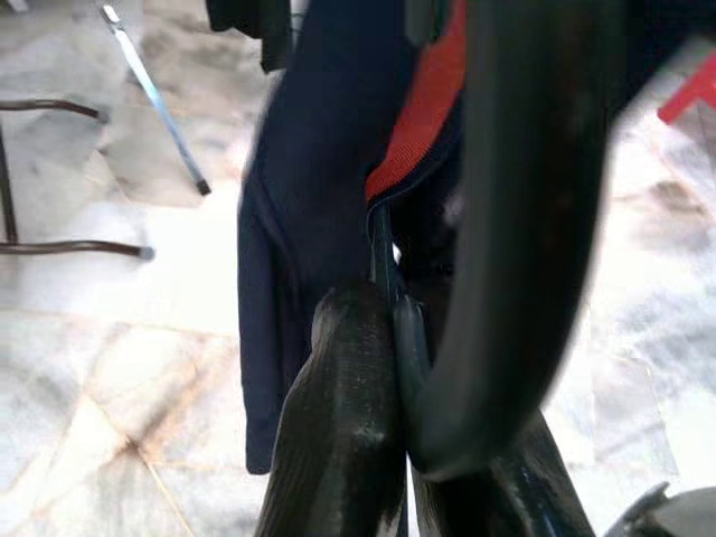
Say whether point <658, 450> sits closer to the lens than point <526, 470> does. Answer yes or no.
No
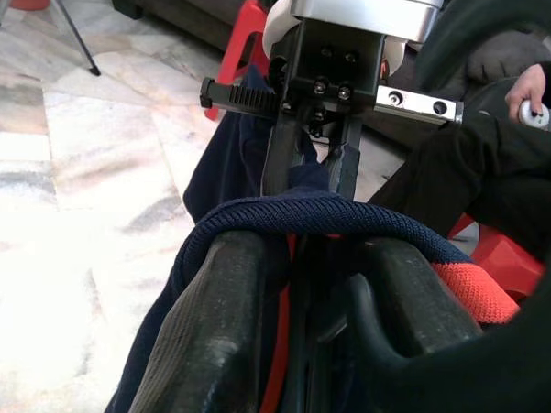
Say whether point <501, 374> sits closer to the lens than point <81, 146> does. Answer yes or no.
Yes
